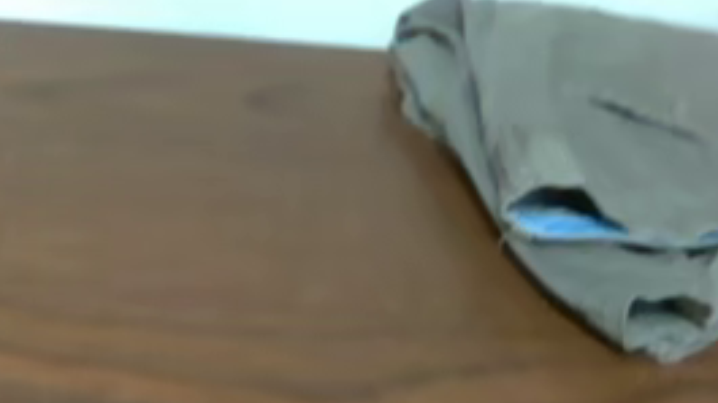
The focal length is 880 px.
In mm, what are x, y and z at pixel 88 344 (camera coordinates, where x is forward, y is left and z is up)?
(330, 106, -56)

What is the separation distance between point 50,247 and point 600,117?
27.6 centimetres

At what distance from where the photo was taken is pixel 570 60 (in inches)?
19.87

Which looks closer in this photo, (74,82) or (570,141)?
(570,141)

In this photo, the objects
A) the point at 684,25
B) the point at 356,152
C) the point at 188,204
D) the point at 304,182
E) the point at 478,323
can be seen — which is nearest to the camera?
the point at 478,323

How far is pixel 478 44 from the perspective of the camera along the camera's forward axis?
510 mm

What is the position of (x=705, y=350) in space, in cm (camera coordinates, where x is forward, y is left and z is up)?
(39.0, -13.9, -6.2)

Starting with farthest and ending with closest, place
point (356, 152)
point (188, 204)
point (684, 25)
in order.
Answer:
point (684, 25)
point (356, 152)
point (188, 204)

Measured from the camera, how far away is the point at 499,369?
0.359m

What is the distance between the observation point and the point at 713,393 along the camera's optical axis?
36.8 centimetres

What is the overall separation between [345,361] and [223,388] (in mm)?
52

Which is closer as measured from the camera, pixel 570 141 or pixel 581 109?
pixel 570 141

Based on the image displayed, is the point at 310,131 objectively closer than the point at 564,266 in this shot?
No

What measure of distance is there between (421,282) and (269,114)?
162mm

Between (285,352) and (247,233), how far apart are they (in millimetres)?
82

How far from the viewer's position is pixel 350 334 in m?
0.362

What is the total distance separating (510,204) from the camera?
1.330ft

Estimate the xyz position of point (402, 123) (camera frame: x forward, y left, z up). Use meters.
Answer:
(0.528, -0.023, 0.045)

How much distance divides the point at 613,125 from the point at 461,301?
0.137m

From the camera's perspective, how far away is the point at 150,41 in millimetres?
575

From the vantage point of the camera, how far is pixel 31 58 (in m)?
0.534

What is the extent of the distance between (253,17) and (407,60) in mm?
117

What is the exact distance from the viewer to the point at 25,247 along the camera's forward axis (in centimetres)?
37.5
